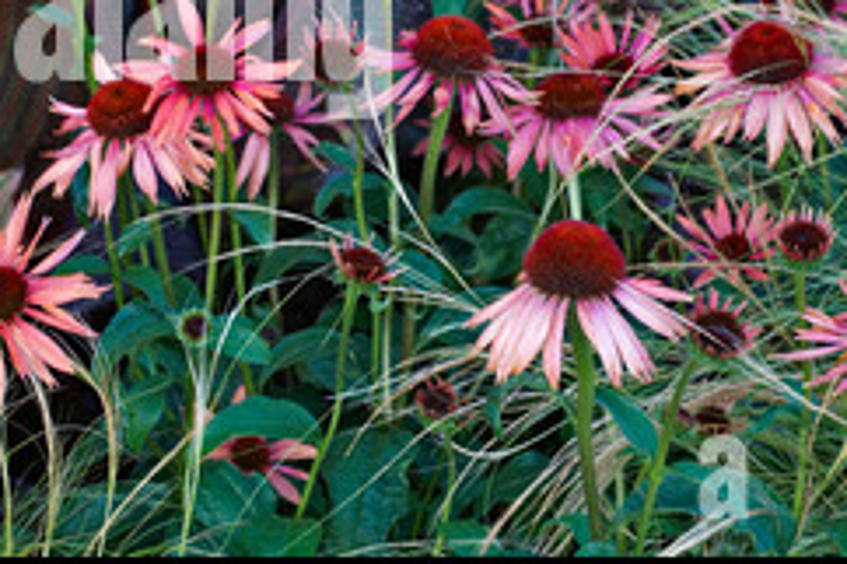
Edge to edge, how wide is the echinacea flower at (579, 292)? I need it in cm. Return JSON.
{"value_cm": 8.4}

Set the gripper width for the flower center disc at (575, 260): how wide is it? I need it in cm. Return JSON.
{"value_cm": 3.6}

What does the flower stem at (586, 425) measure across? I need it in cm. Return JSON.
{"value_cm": 0.5}

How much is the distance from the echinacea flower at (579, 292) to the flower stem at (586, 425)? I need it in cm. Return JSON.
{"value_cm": 6.2}

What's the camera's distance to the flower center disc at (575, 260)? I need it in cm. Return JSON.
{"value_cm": 94.7}

